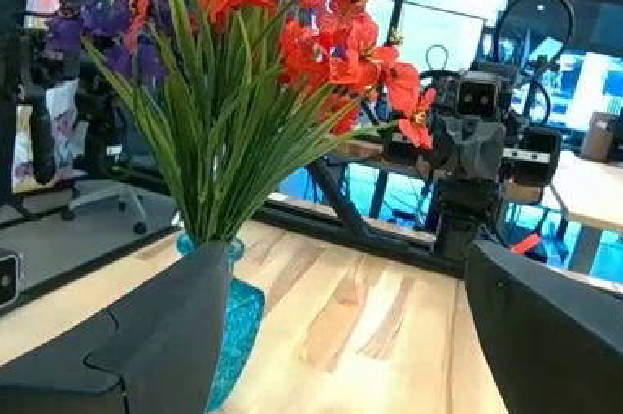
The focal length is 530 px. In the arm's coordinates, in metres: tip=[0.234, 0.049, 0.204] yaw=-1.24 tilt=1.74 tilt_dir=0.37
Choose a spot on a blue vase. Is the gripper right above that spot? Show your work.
Blue vase: at (243, 319)
Where the gripper would land: below the picture
Error right in the picture ≈ -0.032 m
Error up in the picture ≈ 0.237 m
Picture right, in the arm's axes = (cos(yaw), sin(yaw)) = (cos(-1.24), sin(-1.24)) = (0.325, -0.946)
Picture up, in the arm's axes = (-sin(yaw), cos(yaw)) = (0.946, 0.325)
Move = error right × picture right + error up × picture up = -0.032 × (0.325, -0.946) + 0.237 × (0.946, 0.325) = (0.214, 0.107) m
Goal = tip + move = (0.234, 0.049) + (0.214, 0.107) = (0.448, 0.156) m
Distance to move = √(0.214² + 0.107²) = 0.239 m
Lined up (within 0.02 m)? 0.239 ≥ 0.02, so no
